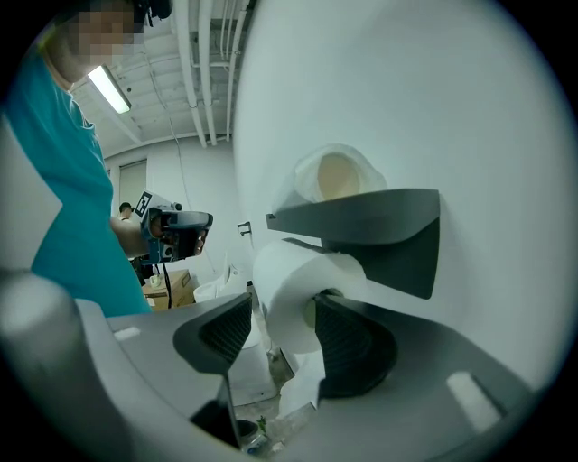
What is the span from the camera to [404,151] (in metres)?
0.089

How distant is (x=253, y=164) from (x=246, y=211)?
688 millimetres

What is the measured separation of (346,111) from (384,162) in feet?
0.280

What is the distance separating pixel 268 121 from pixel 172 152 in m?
2.467

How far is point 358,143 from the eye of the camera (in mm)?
131

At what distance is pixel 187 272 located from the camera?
5.475 feet

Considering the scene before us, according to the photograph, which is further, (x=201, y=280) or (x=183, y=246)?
(x=201, y=280)

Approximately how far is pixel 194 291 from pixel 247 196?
4.102 ft

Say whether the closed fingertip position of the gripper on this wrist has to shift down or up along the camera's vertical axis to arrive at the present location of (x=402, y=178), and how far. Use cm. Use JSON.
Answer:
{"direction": "up", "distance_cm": 9.9}

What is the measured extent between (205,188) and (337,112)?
7.395 feet

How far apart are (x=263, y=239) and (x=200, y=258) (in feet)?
5.629

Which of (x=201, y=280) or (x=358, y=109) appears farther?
(x=201, y=280)

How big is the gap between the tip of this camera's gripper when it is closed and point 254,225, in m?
0.848

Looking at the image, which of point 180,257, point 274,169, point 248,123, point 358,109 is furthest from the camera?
point 248,123

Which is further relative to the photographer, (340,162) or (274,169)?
(274,169)

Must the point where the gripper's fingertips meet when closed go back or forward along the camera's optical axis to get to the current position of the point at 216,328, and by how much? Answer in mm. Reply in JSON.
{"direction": "back", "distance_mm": 51}

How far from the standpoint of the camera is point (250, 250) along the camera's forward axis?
1455 mm

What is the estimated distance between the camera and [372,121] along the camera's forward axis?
0.106 m

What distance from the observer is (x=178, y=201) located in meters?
1.748

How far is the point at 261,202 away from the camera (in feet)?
1.995

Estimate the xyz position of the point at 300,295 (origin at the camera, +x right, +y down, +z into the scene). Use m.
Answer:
(0.010, 0.053, 0.103)

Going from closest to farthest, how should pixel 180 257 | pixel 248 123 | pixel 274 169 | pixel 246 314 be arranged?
pixel 246 314
pixel 180 257
pixel 274 169
pixel 248 123

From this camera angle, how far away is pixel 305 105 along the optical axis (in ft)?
0.635

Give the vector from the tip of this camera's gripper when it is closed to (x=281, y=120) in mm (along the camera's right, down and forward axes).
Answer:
(-10, -326, 182)

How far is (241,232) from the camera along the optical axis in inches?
44.68

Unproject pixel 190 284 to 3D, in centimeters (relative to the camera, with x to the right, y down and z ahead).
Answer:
(-141.4, 80.3, 164.3)

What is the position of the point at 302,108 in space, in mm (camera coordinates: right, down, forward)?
(28, -224, 204)
